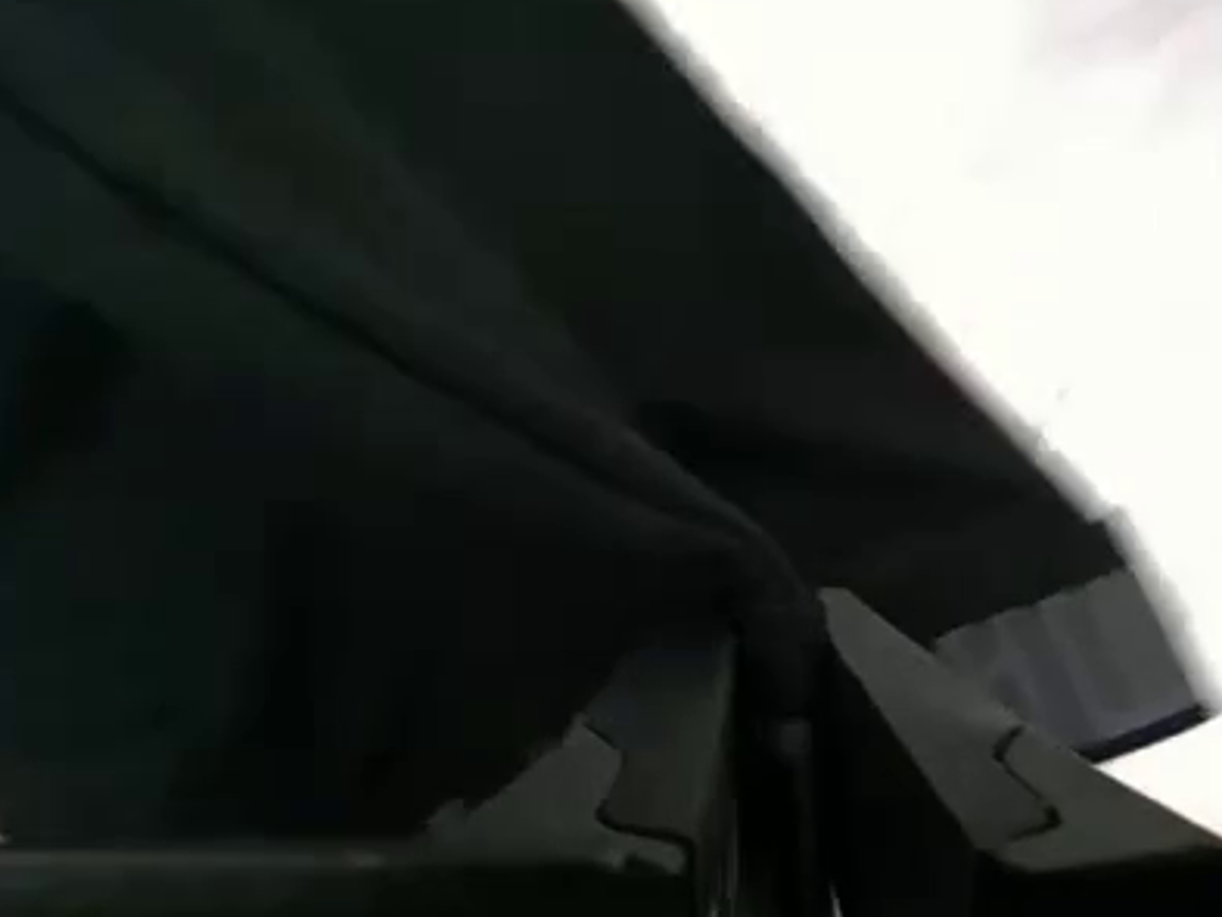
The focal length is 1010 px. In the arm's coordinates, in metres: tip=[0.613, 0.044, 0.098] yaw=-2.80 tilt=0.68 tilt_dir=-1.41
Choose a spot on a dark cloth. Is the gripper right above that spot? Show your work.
Dark cloth: at (328, 374)
Spot straight below the gripper: (652, 703)
Gap right in the image ≈ -0.059 m
Gap up in the image ≈ 0.049 m
Image right, in the arm's axes = (cos(yaw), sin(yaw)) = (cos(-2.80), sin(-2.80)) = (-0.942, -0.335)
Image up, in the arm's axes = (-sin(yaw), cos(yaw)) = (0.335, -0.942)
Move = gap right × image right + gap up × image up = -0.059 × (-0.942, -0.335) + 0.049 × (0.335, -0.942) = (0.072, -0.026) m
New position = tip + move = (0.613, 0.044) + (0.072, -0.026) = (0.685, 0.018) m
Length of the move = √(0.072² + (-0.026)²) = 0.077 m
Lined up (within 0.02 m)? 0.077 ≥ 0.02, so no
